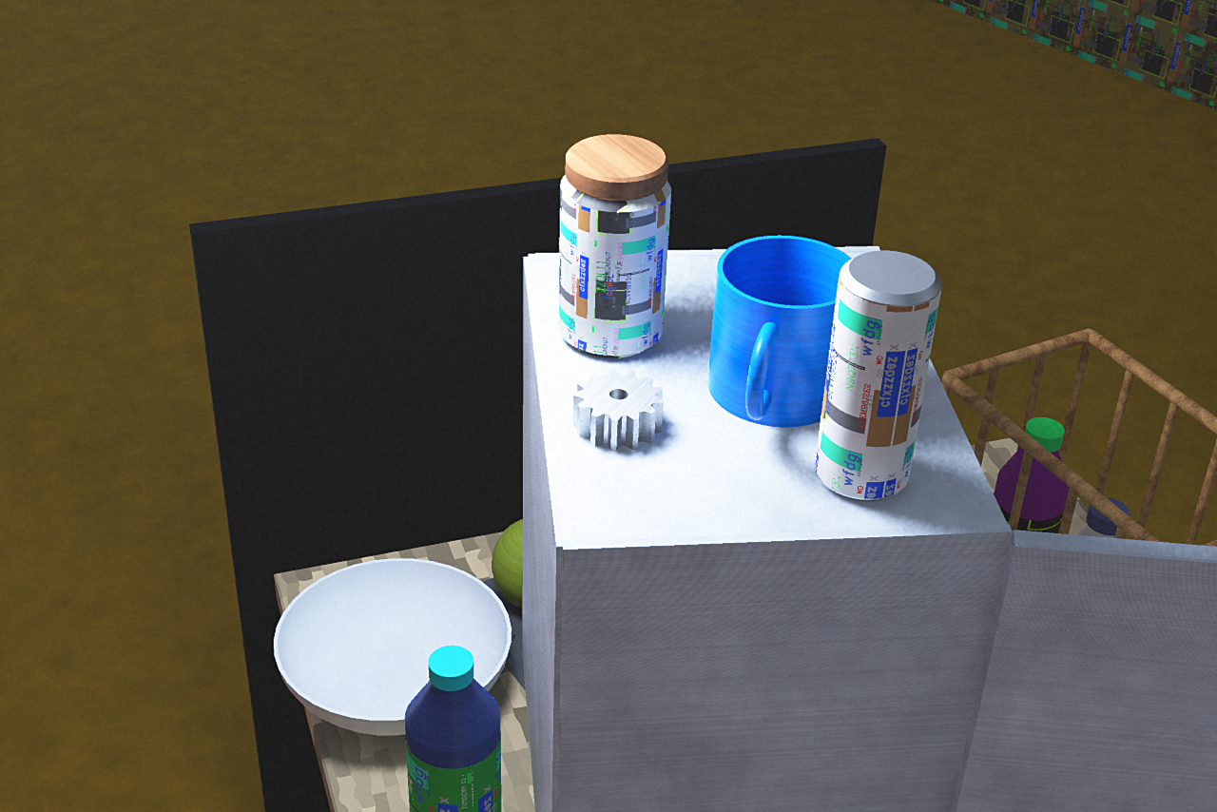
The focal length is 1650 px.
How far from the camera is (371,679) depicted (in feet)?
4.289

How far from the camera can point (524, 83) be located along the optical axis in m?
4.418

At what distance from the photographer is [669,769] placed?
98.0 centimetres

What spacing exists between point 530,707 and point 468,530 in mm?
706

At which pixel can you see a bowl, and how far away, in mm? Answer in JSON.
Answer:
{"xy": [385, 638], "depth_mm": 1345}

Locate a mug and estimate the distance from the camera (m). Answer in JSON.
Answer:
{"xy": [769, 338], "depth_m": 0.919}

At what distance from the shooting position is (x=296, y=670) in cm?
128.3

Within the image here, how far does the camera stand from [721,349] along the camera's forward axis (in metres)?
0.970

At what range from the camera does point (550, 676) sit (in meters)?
0.962

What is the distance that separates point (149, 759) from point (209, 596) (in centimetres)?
35.8

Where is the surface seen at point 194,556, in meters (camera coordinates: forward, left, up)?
(2.790, 0.700, -0.255)

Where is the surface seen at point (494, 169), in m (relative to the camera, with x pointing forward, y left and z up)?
(3.997, 0.275, 0.572)

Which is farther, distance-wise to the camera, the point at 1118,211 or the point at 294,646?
the point at 1118,211

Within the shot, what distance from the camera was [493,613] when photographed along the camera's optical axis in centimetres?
132.2

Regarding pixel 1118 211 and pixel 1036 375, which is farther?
pixel 1118 211

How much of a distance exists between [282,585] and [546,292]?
451mm

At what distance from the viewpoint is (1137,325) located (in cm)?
349.9

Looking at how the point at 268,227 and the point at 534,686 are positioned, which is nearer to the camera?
the point at 534,686

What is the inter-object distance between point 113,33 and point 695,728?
4099 millimetres
